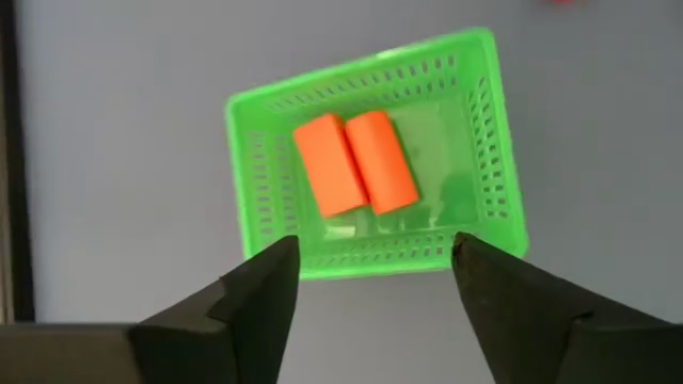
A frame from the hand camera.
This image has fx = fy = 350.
I'm wondering whether the orange bar @ [382, 165] is less wide than 16 mm. Reply YES or NO.
NO.
Ignore everything else; how wide is the green tray? [mm] No need to be exact. Reply in plain English.
Best guess: 151 mm.
Guess the length of the orange bar @ [382, 165]. [mm] No need to be exact. Reply in plain English.
Maybe 61 mm.
what is distance of the green tray to the camera
[mm] No need to be exact. Reply in plain English.
The depth is 198 mm.
